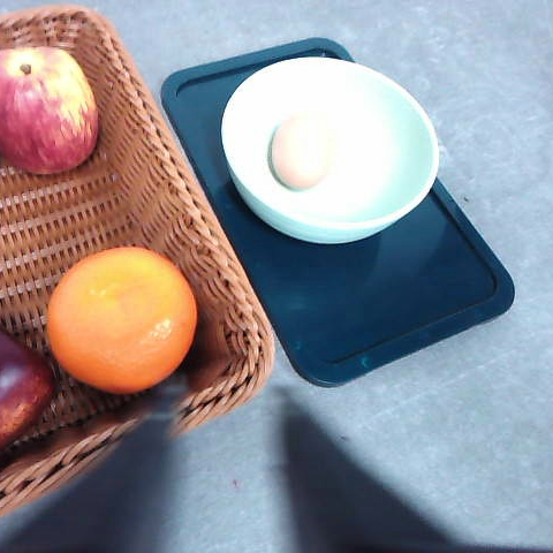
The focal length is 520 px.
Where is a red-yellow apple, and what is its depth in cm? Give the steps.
Position in the image: (36, 106)
Opposite edges: (31, 47), (41, 172)
Apparent size = √((41 - 31)² + (172 - 47)²) = 125 px
Actual size ≈ 7.4 cm
Depth = focal length × actual size / apparent size = 520 × 7.4 / 125 = 30.8 cm
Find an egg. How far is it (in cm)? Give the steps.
Position in the image: (301, 151)
Opposite edges: (301, 116), (301, 189)
Apparent size = 189 - 116 = 73 px
Actual size ≈ 5.4 cm
Depth = focal length × actual size / apparent size = 520 × 5.4 / 73 = 38.5 cm
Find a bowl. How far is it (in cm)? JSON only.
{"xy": [366, 172], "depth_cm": 37.3}
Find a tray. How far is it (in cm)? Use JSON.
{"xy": [401, 301], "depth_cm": 34.4}
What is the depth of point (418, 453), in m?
0.303
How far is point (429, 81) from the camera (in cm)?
44.5
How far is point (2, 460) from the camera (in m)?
0.257
